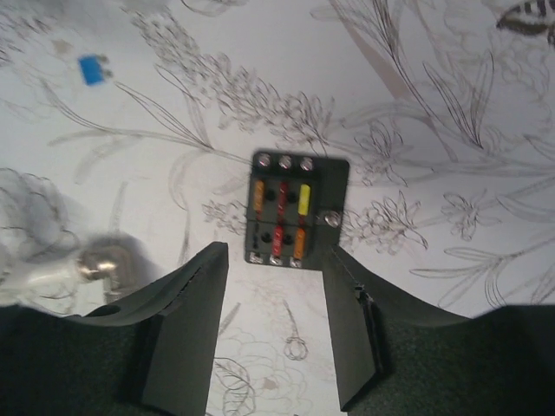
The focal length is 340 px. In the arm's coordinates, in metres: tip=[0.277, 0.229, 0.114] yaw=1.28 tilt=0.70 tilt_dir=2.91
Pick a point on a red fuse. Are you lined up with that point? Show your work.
Red fuse: pixel (278, 231)
Going straight down, the gripper lands at: (279, 214)
Offset right in the picture ≈ -0.001 m
Offset up in the picture ≈ -0.012 m
Picture right, in the arm's axes = (cos(yaw), sin(yaw)) = (cos(1.28), sin(1.28)) = (0.287, 0.958)
Picture up, in the arm's axes = (-sin(yaw), cos(yaw)) = (-0.958, 0.287)
Move = offset right × picture right + offset up × picture up = -0.001 × (0.287, 0.958) + (-0.012) × (-0.958, 0.287) = (0.011, -0.004) m
Goal = tip + move = (0.277, 0.229) + (0.011, -0.004) = (0.288, 0.225) m
Length of the move = √(0.011² + (-0.004)²) = 0.012 m
Lined up (within 0.02 m)? 0.012 < 0.02, so yes
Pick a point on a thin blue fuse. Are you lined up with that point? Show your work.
Thin blue fuse: pixel (93, 73)
Going straight down, the gripper lands at: (279, 214)
Offset right in the picture ≈ -0.136 m
Offset up in the picture ≈ 0.098 m
Picture right, in the arm's axes = (cos(yaw), sin(yaw)) = (cos(1.28), sin(1.28)) = (0.287, 0.958)
Picture up, in the arm's axes = (-sin(yaw), cos(yaw)) = (-0.958, 0.287)
Move = offset right × picture right + offset up × picture up = -0.136 × (0.287, 0.958) + 0.098 × (-0.958, 0.287) = (-0.133, -0.102) m
Goal = tip + move = (0.277, 0.229) + (-0.133, -0.102) = (0.144, 0.127) m
Length of the move = √((-0.133)² + (-0.102)²) = 0.168 m
Lined up (within 0.02 m)? 0.168 ≥ 0.02, so no
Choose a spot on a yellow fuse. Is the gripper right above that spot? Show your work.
Yellow fuse: pixel (305, 190)
Going straight down, the gripper lands at: (279, 214)
Offset right in the picture ≈ 0.018 m
Offset up in the picture ≈ 0.017 m
Picture right, in the arm's axes = (cos(yaw), sin(yaw)) = (cos(1.28), sin(1.28)) = (0.287, 0.958)
Picture up, in the arm's axes = (-sin(yaw), cos(yaw)) = (-0.958, 0.287)
Move = offset right × picture right + offset up × picture up = 0.018 × (0.287, 0.958) + 0.017 × (-0.958, 0.287) = (-0.011, 0.022) m
Goal = tip + move = (0.277, 0.229) + (-0.011, 0.022) = (0.266, 0.251) m
Length of the move = √((-0.011)² + 0.022²) = 0.025 m
Lined up (within 0.02 m)? 0.025 ≥ 0.02, so no
